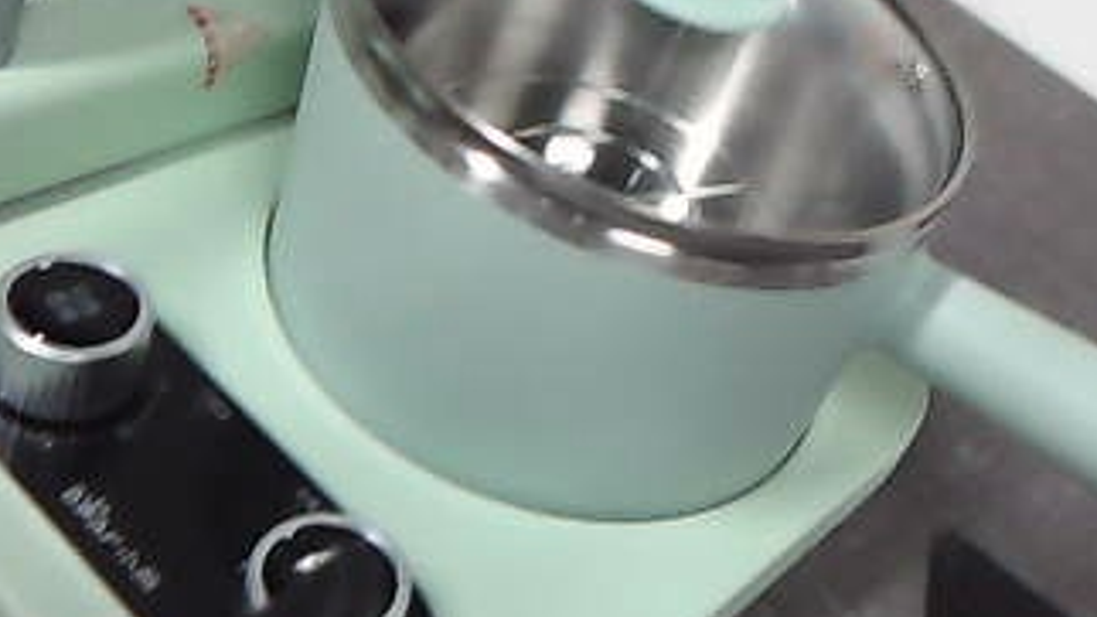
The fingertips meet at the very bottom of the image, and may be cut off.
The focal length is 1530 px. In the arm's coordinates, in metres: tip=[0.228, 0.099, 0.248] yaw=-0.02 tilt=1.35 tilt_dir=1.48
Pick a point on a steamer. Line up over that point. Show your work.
Steamer: at (553, 311)
Where the gripper would land: below the picture
Gap right in the picture ≈ 0.012 m
Gap up in the picture ≈ 0.168 m
Picture right, in the arm's axes = (cos(yaw), sin(yaw)) = (cos(-0.02), sin(-0.02)) = (1.000, -0.020)
Picture up, in the arm's axes = (-sin(yaw), cos(yaw)) = (0.020, 1.000)
Move = gap right * picture right + gap up * picture up = 0.012 * (1.000, -0.020) + 0.168 * (0.020, 1.000) = (0.015, 0.168) m
Target = tip + move = (0.228, 0.099) + (0.015, 0.168) = (0.243, 0.267) m
Length of the move = sqrt(0.015^2 + 0.168^2) = 0.169 m
Lined up already (within 0.02 m)? 0.169 >= 0.02, so no
